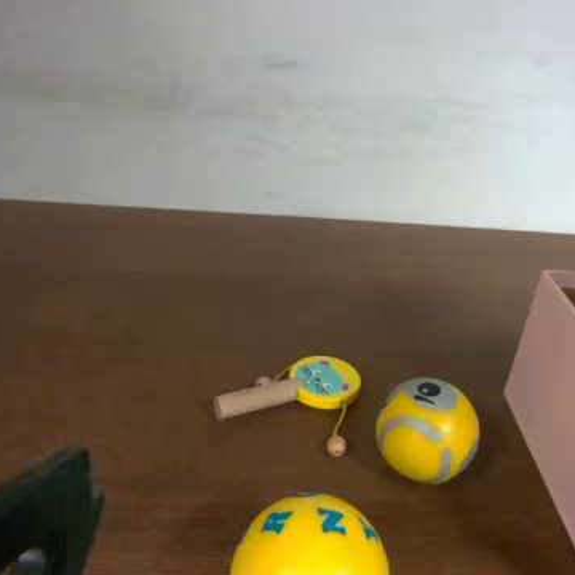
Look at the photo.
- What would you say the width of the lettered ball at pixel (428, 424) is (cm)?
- Roughly 5.4 centimeters.
